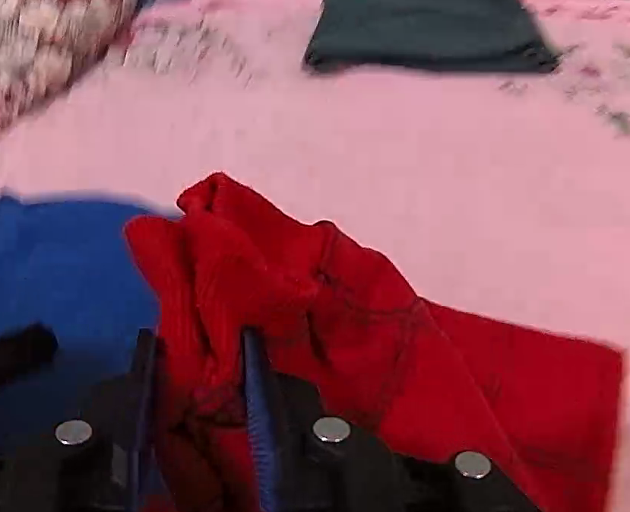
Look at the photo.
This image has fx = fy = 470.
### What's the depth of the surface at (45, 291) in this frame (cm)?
26.3 cm.

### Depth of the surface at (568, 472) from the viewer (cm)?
15.3 cm.

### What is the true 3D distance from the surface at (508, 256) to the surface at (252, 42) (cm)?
42.3 cm.

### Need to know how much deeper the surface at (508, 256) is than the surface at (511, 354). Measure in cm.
6.9 cm.

